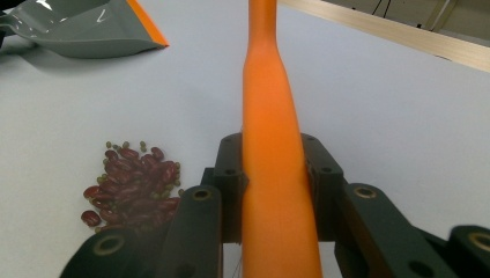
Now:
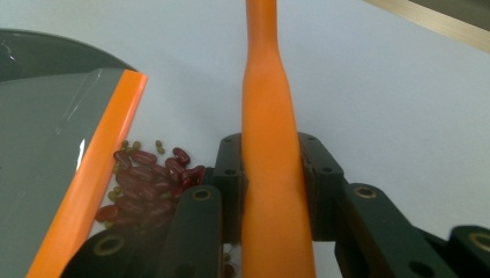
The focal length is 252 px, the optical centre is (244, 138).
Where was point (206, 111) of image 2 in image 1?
[186, 121]
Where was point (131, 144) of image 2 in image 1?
[120, 143]
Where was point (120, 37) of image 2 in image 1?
[134, 66]
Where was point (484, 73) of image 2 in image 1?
[466, 88]
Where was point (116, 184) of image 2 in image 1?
[105, 172]
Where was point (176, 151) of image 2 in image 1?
[154, 149]
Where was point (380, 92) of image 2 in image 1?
[348, 105]
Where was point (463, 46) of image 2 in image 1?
[448, 64]
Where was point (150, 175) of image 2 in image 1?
[130, 166]
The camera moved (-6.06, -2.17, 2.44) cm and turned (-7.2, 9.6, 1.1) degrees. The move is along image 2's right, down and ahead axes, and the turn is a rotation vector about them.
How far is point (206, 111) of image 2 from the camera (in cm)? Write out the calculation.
Match in image 1: (186, 121)
Lens distortion: small
Without the rotation = (186, 121) rotated by (7.2, -9.6, -1.1) degrees = (137, 88)
Shift in x = 137 - 206 = -69 px
Pixels from centre = 137 - 244 = -107 px
Depth = (focal length * move right - pixels from centre * move ahead) / shift = (252 * (-6.06) - (-107) * 2.44) / (-69) = (-1527.12 - (-261.08)) / (-69) = -1266.04 / (-69) = 18.3 cm
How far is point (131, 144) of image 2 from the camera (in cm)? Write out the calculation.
Match in image 1: (120, 143)
Lens distortion: small
Without the rotation = (120, 143) rotated by (7.2, -9.6, -1.1) degrees = (61, 113)
Shift in x = 61 - 131 = -70 px
Pixels from centre = 61 - 244 = -183 px
Depth = (focal length * move right - pixels from centre * move ahead) / shift = (252 * (-6.06) - (-183) * 2.44) / (-70) = (-1527.12 - (-446.52)) / (-70) = -1080.6 / (-70) = 15.4 cm
